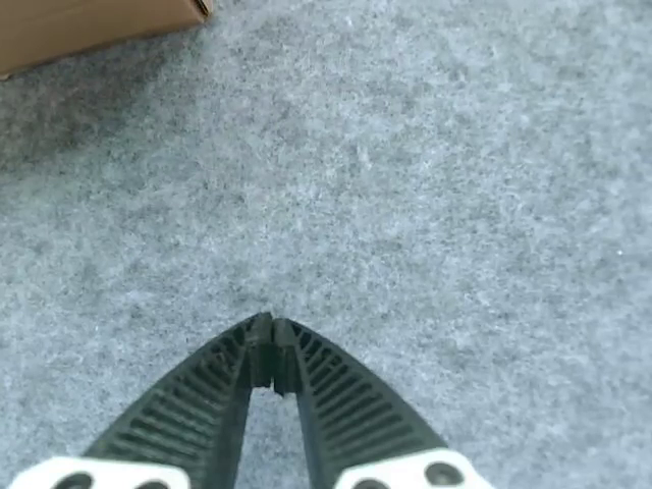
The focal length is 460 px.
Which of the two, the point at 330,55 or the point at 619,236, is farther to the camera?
the point at 330,55

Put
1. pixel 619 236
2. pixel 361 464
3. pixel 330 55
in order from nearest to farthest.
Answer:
1. pixel 361 464
2. pixel 619 236
3. pixel 330 55

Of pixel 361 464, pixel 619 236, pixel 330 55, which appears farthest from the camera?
pixel 330 55

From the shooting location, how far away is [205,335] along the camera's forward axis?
5.52 inches

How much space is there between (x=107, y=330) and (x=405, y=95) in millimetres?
117

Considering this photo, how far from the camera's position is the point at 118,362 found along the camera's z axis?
0.143 meters

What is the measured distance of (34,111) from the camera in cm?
16.2

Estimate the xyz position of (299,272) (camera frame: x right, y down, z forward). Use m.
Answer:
(-0.006, 0.010, 0.138)

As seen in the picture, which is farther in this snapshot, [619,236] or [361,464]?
[619,236]

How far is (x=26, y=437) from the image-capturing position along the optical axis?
14.5 centimetres

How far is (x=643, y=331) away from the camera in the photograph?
0.121 metres

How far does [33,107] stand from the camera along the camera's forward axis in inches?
6.40

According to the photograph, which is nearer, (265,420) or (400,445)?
(400,445)

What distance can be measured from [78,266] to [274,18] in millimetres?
102

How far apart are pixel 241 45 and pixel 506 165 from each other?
0.298 feet

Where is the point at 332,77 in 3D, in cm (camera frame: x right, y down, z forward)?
(0.4, -4.9, 14.4)

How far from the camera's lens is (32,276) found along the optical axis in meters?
0.153

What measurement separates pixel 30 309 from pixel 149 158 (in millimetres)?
62

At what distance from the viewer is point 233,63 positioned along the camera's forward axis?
151 mm

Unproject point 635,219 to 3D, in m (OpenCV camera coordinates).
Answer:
(0.085, -0.005, 0.125)

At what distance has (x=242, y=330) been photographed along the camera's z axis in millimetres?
118

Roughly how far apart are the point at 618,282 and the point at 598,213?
19mm
